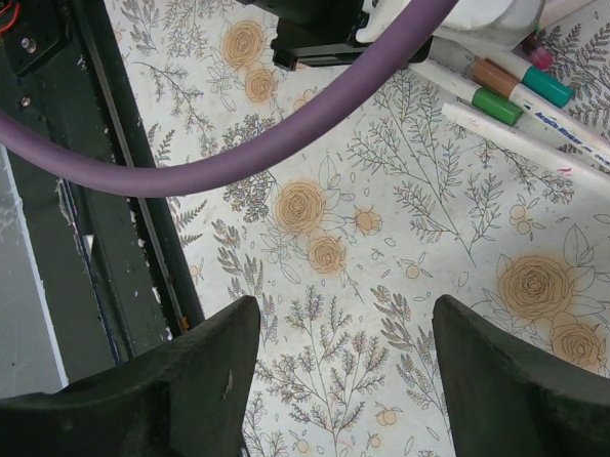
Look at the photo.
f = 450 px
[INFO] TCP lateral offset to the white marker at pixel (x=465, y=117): 3 in to the right
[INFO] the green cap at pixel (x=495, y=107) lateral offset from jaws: 4 in to the right
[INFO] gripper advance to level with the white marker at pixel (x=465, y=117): 7 in
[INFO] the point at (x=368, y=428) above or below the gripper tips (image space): below
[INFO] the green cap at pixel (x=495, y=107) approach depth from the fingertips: 7 in
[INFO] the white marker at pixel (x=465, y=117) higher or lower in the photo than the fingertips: higher
